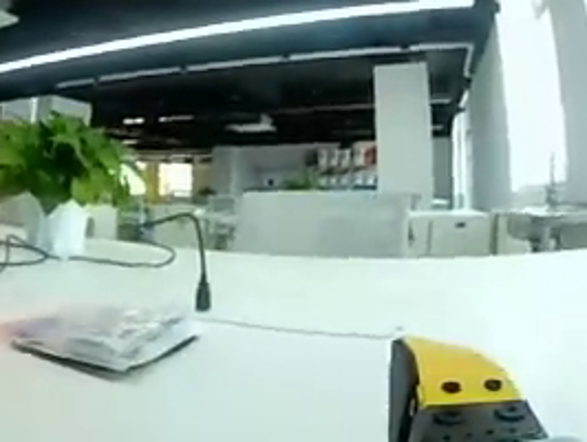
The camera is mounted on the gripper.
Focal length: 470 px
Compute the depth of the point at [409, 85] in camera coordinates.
537.2cm
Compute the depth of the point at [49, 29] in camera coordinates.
391.9cm
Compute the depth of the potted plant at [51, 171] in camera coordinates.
85.9cm
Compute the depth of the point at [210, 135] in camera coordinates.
533.7cm
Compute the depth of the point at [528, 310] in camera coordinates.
50.6cm
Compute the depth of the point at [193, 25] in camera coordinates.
403.6cm
